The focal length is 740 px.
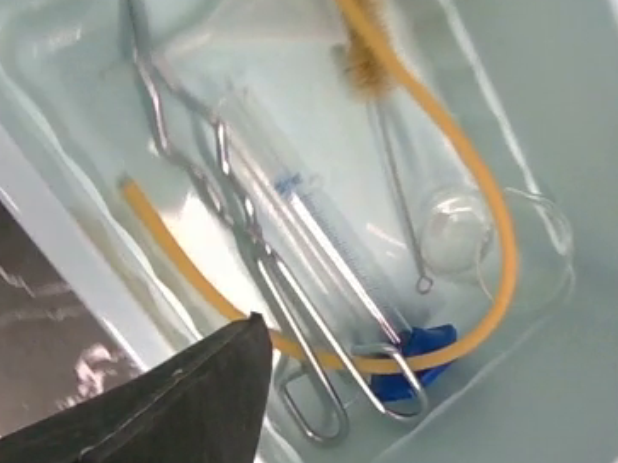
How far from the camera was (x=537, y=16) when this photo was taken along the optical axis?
31.2 cm

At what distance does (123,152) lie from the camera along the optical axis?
0.35 m

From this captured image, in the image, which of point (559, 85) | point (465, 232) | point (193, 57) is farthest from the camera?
point (465, 232)

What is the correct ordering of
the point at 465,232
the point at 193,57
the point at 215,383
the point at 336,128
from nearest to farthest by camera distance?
1. the point at 215,383
2. the point at 193,57
3. the point at 336,128
4. the point at 465,232

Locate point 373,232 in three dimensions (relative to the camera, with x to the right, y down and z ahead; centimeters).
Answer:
(3.5, 0.1, 39.1)

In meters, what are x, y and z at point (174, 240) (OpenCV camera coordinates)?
(-0.060, 0.005, 0.358)

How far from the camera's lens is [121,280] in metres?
0.22

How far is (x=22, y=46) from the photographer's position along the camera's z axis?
0.33 meters

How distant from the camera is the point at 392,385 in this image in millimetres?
371

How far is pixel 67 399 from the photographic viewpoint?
1.191ft

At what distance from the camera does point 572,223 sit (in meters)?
0.37

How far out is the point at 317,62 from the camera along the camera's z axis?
369mm

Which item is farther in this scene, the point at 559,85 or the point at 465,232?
the point at 465,232

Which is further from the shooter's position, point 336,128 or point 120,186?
point 336,128

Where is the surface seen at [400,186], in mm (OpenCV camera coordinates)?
(50, -24, 392)

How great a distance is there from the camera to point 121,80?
34.6 cm

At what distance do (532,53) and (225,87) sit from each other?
0.14 metres

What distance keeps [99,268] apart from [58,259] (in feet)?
0.03

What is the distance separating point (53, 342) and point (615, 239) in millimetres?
271

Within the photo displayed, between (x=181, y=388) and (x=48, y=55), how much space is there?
26.0 cm

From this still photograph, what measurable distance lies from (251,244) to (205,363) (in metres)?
0.25

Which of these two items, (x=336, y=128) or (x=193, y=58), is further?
(x=336, y=128)

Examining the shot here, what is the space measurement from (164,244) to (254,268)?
0.147ft
